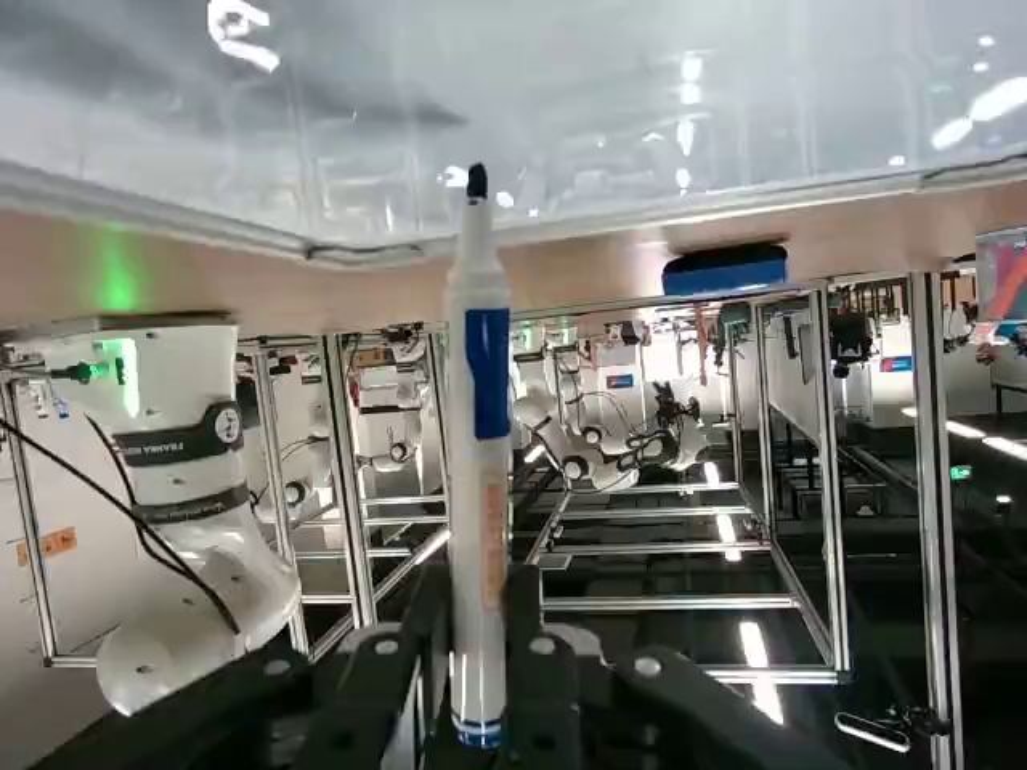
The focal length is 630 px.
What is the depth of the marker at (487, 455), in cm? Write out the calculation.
True size ≈ 1.2 cm
Edge pixels: (450, 455), (509, 455)
Size in the image = 509 - 450 = 59 px
Depth = focal length * true size / size in the image = 630 * 1.2 / 59 = 12.8 cm
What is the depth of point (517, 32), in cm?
10.1
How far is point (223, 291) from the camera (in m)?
0.473
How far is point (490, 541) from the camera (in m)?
0.135
